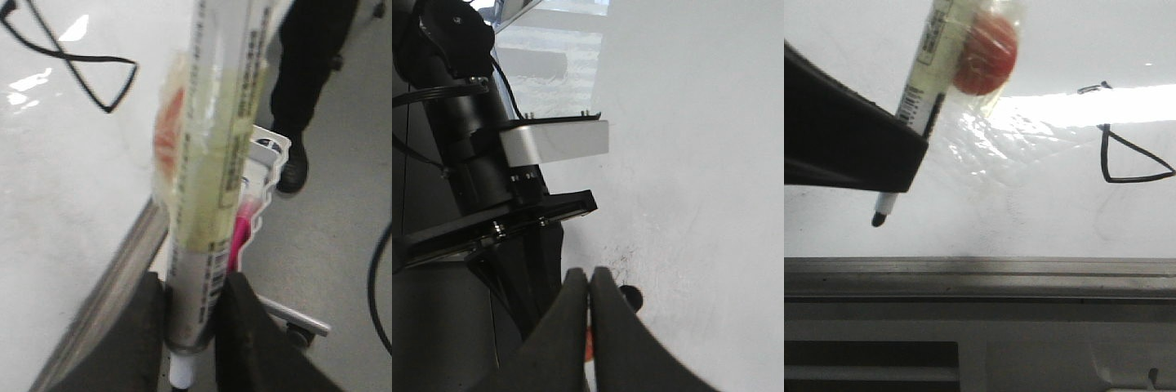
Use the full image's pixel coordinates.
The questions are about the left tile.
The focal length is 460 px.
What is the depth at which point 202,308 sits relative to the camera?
0.376ft

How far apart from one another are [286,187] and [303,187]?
0.225 ft

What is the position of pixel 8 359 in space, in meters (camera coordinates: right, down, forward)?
(-0.073, 0.064, 0.184)

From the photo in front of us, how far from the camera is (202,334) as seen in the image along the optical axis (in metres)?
0.118

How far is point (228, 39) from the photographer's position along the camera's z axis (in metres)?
0.080

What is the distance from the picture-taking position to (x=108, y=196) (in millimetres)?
233

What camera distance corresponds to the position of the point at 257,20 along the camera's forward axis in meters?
0.080

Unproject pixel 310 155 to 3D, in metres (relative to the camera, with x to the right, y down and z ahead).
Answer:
(0.388, -0.137, 1.545)

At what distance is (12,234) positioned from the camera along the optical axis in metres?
0.193

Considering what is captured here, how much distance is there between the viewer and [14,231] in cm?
19.3

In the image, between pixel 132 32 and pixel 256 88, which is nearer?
pixel 256 88

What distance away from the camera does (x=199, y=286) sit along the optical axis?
11.2 centimetres

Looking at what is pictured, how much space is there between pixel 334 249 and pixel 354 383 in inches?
14.40

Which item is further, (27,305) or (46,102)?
(46,102)

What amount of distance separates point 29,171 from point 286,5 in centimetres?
13.0

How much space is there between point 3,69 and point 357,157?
1.522m

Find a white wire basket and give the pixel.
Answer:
(267, 170)

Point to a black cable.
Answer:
(372, 283)

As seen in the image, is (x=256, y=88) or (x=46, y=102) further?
(x=46, y=102)
